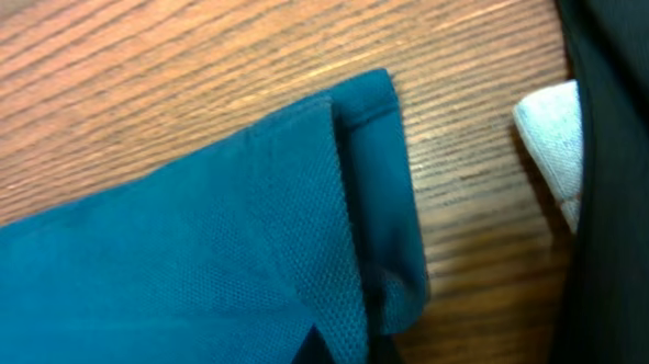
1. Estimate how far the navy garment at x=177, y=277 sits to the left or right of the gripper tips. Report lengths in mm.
Around 54 mm left.
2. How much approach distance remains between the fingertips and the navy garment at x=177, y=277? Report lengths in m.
Approx. 0.019 m.
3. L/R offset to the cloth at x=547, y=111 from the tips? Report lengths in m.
Around 0.050 m right.
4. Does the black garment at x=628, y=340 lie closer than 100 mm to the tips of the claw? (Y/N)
Y
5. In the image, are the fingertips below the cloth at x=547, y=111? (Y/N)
Y.
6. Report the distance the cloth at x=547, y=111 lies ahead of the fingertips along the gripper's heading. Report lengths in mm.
About 18 mm along the axis.
